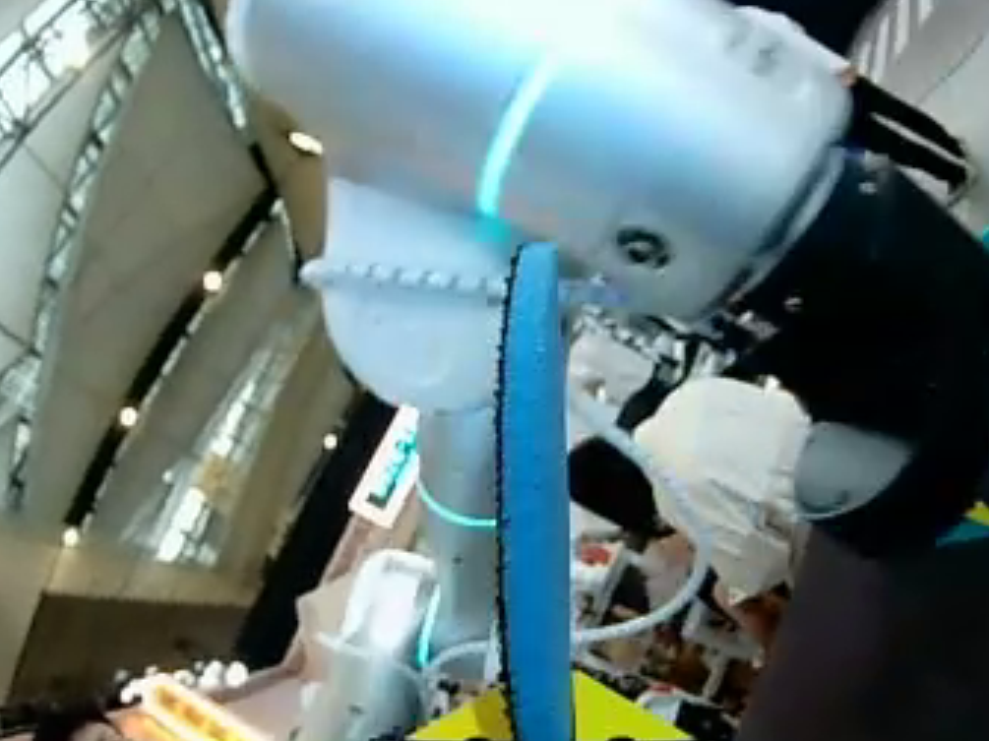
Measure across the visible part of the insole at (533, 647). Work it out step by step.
Physical size ≈ 1.0 cm
Endpoints: (504, 648), (574, 646)
Size in the image = √((574 − 504)² + (648 − 646)²) = 70 px
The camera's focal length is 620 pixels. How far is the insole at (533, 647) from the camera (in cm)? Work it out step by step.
Depth = focal length × physical size / size in the image = 620 × 1.0 / 70 = 8.9 cm
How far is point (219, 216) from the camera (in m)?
5.385
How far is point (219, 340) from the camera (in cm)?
575.2
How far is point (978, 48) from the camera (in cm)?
234.9
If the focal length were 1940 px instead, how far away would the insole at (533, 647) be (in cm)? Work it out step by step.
Depth = focal length × physical size / size in the image = 1940 × 1.0 / 70 = 27.7 cm
